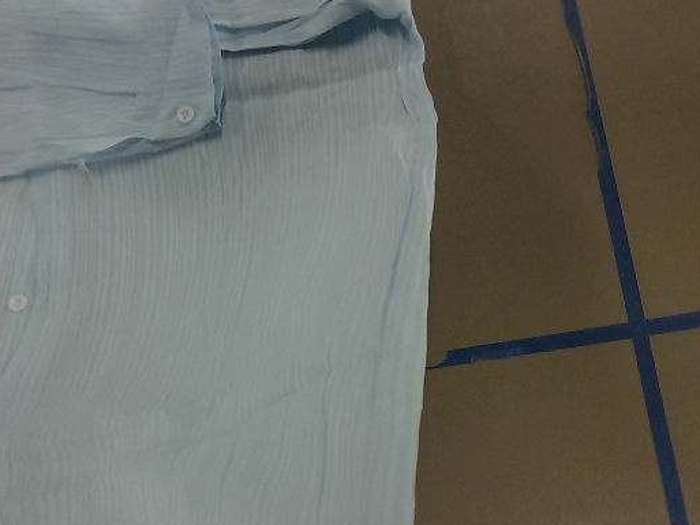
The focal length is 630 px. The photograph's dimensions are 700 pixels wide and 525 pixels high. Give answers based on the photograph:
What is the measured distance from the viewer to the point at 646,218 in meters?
0.39

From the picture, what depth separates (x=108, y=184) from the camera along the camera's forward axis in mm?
440

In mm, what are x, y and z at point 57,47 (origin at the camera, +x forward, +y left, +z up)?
(463, 214, 158)

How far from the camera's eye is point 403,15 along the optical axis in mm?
424

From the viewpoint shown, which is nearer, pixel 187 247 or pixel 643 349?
pixel 643 349

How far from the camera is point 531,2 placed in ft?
1.38

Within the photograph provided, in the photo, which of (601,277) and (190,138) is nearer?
(601,277)

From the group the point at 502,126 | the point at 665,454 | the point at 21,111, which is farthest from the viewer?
the point at 21,111

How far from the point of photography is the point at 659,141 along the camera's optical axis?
39.8 centimetres

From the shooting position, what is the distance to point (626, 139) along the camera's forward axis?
0.40 meters

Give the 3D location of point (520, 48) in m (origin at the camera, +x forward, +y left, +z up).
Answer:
(0.418, -0.114, 0.143)

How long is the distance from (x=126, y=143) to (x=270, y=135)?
103mm

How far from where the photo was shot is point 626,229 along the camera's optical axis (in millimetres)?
393

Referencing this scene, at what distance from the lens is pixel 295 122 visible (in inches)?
16.89

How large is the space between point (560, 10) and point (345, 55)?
0.15 metres

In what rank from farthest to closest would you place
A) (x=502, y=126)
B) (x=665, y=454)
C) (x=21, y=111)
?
(x=21, y=111) > (x=502, y=126) > (x=665, y=454)

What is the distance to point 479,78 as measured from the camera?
16.49 inches

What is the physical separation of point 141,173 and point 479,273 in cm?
24.0

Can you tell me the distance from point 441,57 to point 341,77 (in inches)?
2.70

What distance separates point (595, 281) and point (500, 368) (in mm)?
81

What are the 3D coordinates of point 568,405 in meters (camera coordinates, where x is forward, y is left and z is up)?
(0.385, -0.134, -0.088)

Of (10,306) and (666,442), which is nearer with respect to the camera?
(666,442)

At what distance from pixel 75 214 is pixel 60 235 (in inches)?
0.67
